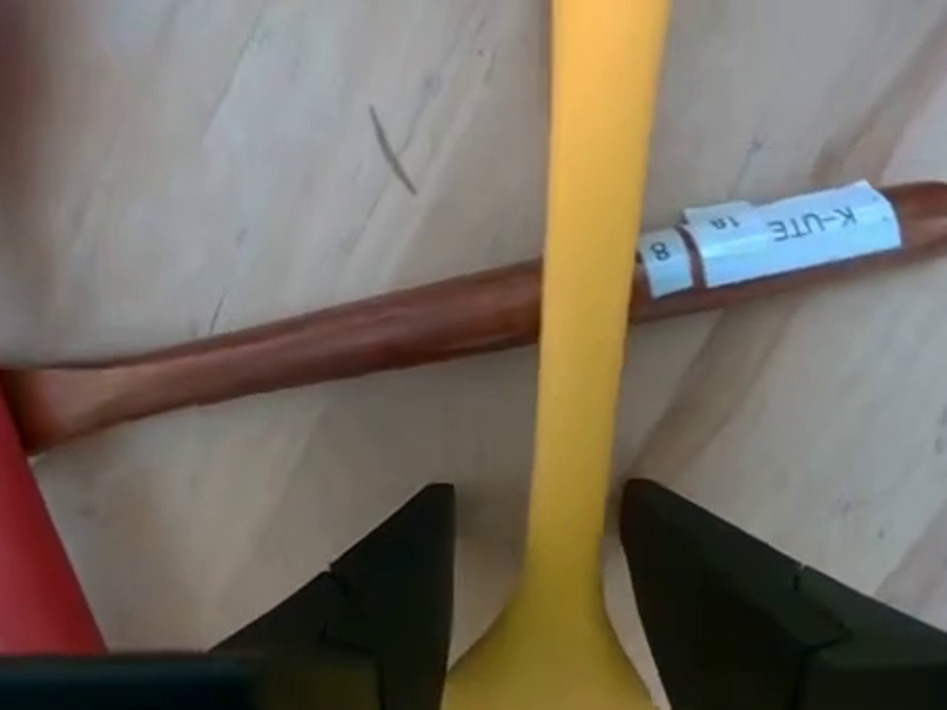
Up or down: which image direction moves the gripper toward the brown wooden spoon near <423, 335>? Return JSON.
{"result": "up"}

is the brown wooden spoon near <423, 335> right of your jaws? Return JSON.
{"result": false}

